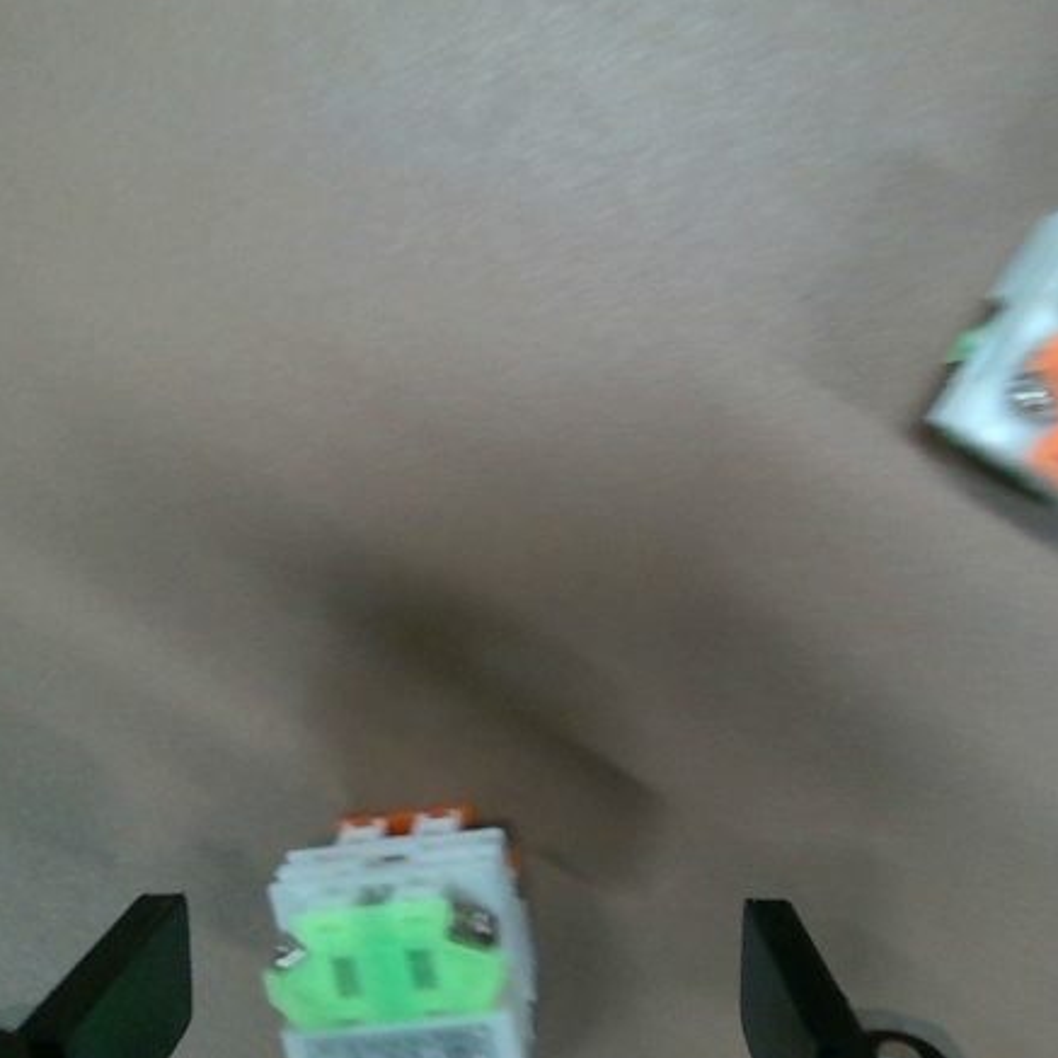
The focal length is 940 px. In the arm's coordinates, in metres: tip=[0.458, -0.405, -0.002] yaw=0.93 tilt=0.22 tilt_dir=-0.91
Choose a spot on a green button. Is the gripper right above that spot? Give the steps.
Green button: pixel (395, 993)
Spot straight below the gripper: (469, 919)
Error right in the picture ≈ -0.010 m
Error up in the picture ≈ 0.003 m
Picture right, in the arm's axes = (cos(yaw), sin(yaw)) = (cos(0.93), sin(0.93)) = (0.598, 0.802)
Picture up, in the arm's axes = (-sin(yaw), cos(yaw)) = (-0.802, 0.598)
Move = error right × picture right + error up × picture up = -0.010 × (0.598, 0.802) + 0.003 × (-0.802, 0.598) = (-0.008, -0.006) m
New position = tip + move = (0.458, -0.405) + (-0.008, -0.006) = (0.450, -0.411) m
Distance to move = √((-0.008)² + (-0.006)²) = 0.010 m
Lined up (within 0.02 m)? 0.010 < 0.02, so yes
